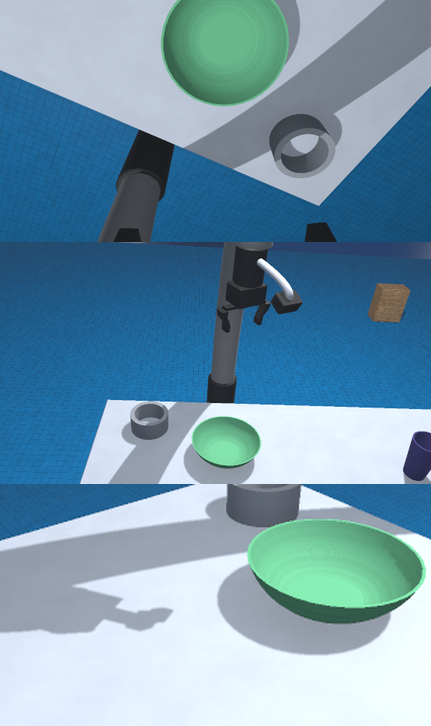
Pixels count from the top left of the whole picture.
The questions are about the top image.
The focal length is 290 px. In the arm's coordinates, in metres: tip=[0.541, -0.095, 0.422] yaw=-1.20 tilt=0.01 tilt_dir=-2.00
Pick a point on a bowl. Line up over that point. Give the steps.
Bowl: pixel (224, 48)
Spot straight below the gripper: (214, 45)
Error right in the image ≈ 0.015 m
Error up in the image ≈ -0.006 m
Image right, in the arm's axes = (cos(yaw), sin(yaw)) = (cos(-1.20), sin(-1.20)) = (0.362, -0.932)
Image up, in the arm's axes = (-sin(yaw), cos(yaw)) = (0.932, 0.362)
Move = error right × image right + error up × image up = 0.015 × (0.362, -0.932) + (-0.006) × (0.932, 0.362) = (0.000, -0.016) m
New position = tip + move = (0.541, -0.095) + (0.000, -0.016) = (0.541, -0.111) m
Distance to move = √(0.000² + (-0.016)²) = 0.016 m
Lined up to begin with (within 0.02 m)? 0.016 < 0.02, so yes
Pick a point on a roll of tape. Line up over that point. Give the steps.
Roll of tape: pixel (307, 160)
Spot straight below the gripper: (214, 45)
Error right in the image ≈ 0.156 m
Error up in the image ≈ -0.203 m
Image right, in the arm's axes = (cos(yaw), sin(yaw)) = (cos(-1.20), sin(-1.20)) = (0.362, -0.932)
Image up, in the arm's axes = (-sin(yaw), cos(yaw)) = (0.932, 0.362)
Move = error right × image right + error up × image up = 0.156 × (0.362, -0.932) + (-0.203) × (0.932, 0.362) = (-0.133, -0.219) m
New position = tip + move = (0.541, -0.095) + (-0.133, -0.219) = (0.408, -0.314) m
Distance to move = √((-0.133)² + (-0.219)²) = 0.256 m
Lined up to begin with (within 0.02 m)? 0.256 ≥ 0.02, so no
